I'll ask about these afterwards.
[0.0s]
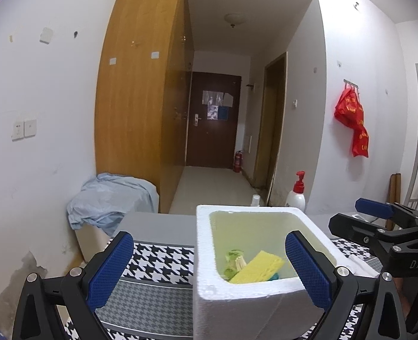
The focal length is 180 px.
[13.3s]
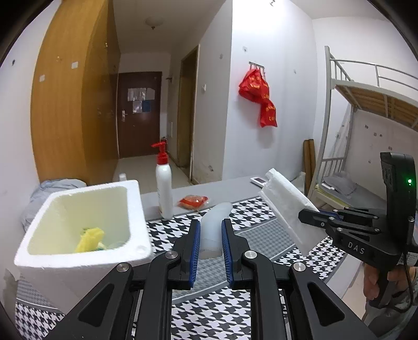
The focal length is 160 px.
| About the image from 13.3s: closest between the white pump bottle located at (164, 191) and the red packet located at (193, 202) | the white pump bottle |
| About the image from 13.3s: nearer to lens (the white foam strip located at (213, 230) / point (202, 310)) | the white foam strip located at (213, 230) |
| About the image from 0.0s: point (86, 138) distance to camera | 1181 millimeters |
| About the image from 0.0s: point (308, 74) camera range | 1416 millimeters |
